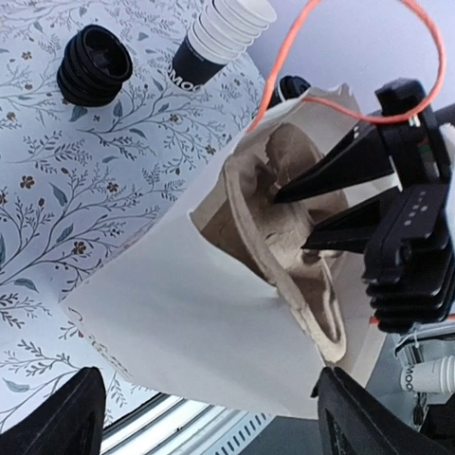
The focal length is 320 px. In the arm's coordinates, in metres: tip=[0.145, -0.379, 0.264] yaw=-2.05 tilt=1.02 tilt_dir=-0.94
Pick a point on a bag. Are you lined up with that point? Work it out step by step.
Bag: at (214, 312)
Where the gripper would land if lowered straight down: (64, 359)
Error right in the picture ≈ 0.016 m
Error up in the picture ≈ 0.028 m
Picture right, in the arm's axes = (cos(yaw), sin(yaw)) = (cos(-2.05), sin(-2.05)) = (-0.461, -0.887)
Picture up, in the arm's axes = (-sin(yaw), cos(yaw)) = (0.887, -0.461)
Move = error right * picture right + error up * picture up = 0.016 * (-0.461, -0.887) + 0.028 * (0.887, -0.461) = (0.017, -0.027) m
Target = tip + move = (0.145, -0.379) + (0.017, -0.027) = (0.162, -0.406) m
Length of the move = sqrt(0.017^2 + (-0.027)^2) = 0.032 m
Lined up (within 0.02 m)? 0.032 >= 0.02, so no
